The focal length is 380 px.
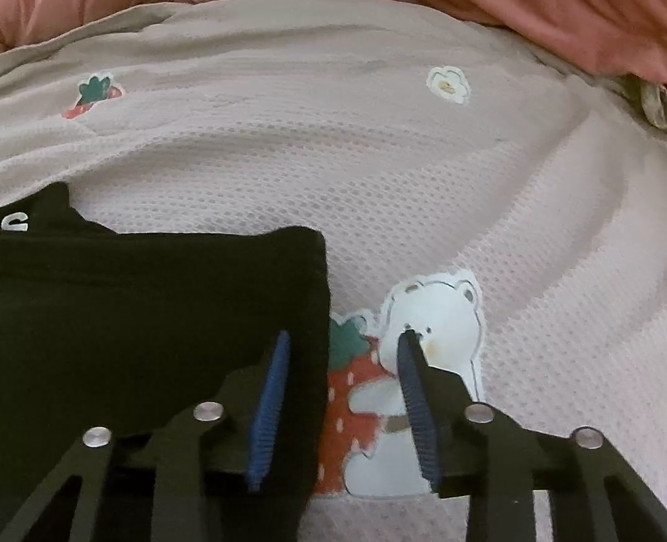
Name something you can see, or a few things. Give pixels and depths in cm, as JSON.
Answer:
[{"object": "garment", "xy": [70, 323], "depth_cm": 11.5}]

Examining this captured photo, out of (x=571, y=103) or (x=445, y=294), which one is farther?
(x=571, y=103)

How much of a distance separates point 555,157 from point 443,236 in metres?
0.104

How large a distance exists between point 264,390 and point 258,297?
0.149 ft

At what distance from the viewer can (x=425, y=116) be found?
21.6cm

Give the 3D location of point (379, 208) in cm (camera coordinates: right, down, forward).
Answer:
(2.1, -2.9, 17.0)

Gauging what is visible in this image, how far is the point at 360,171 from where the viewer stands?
0.603 ft

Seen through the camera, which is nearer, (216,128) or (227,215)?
(227,215)

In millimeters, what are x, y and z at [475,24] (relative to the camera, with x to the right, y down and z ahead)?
(132, -228, 280)

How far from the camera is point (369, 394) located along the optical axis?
0.121 metres

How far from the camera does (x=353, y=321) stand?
0.453 feet

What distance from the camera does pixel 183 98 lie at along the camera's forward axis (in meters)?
0.225

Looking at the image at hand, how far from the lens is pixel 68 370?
0.342 feet

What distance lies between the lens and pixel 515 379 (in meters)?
0.123

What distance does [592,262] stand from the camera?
150mm

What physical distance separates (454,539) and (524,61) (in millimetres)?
344

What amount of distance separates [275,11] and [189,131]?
17.1 cm

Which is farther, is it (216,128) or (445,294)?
(216,128)
